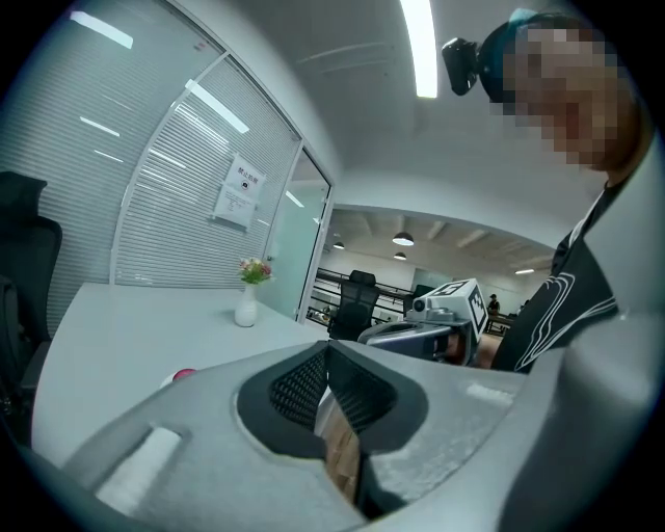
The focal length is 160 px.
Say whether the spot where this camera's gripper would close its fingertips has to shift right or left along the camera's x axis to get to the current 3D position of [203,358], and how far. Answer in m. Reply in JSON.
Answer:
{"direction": "left", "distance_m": 0.397}

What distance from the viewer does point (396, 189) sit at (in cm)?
211.0

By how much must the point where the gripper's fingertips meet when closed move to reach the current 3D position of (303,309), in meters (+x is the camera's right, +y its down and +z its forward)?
(-0.428, 0.623, 2.187)

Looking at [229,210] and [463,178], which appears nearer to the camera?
[229,210]

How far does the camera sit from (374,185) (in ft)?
7.40

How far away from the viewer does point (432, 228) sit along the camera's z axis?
4.27 m

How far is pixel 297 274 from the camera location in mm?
2127

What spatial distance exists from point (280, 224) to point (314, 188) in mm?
832

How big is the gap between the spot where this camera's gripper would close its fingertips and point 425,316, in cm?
14.7

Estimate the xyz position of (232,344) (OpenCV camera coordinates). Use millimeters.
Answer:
(-365, 294, 483)

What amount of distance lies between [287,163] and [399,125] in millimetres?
2177

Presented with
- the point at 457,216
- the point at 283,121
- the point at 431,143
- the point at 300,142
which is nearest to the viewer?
the point at 283,121

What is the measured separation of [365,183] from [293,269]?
1.74m

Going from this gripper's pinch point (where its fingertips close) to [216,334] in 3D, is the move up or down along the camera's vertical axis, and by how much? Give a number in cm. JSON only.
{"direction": "down", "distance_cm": 22.1}

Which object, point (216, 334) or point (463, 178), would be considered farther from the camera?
point (463, 178)

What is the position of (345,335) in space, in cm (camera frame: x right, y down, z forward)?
(15.4, 80.0, 167.7)

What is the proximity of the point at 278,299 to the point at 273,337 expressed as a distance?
1.31 m

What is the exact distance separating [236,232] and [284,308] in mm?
1225

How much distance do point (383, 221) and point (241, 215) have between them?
183.78 inches

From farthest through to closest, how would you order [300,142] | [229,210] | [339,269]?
1. [339,269]
2. [300,142]
3. [229,210]

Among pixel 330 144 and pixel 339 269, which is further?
pixel 339 269

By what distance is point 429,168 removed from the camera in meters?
1.96

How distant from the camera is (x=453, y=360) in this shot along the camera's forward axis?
146mm

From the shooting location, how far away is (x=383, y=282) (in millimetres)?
5141

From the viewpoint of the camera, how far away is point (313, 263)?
232.2 cm

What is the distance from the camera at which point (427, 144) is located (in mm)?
2019

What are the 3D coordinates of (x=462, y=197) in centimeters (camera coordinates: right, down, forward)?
(182.2, -92.6, 171.2)
